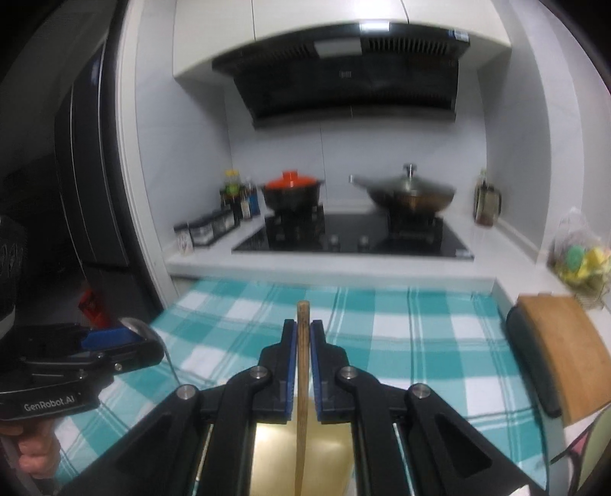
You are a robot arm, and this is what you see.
- Say the depth of the spot at pixel (142,236).
- Approximately 0.646 m.
- Depth ordering question: the spot at pixel (128,258) in front of the spot at pixel (161,120) relative to the camera? Reply YES or NO.
- NO
- Tell me how far it is between the spot at pixel (429,94) and the spot at pixel (161,120).
- Around 1.006 m, point to point.
- please estimate depth for the spot at pixel (429,94)
- Approximately 0.618 m.
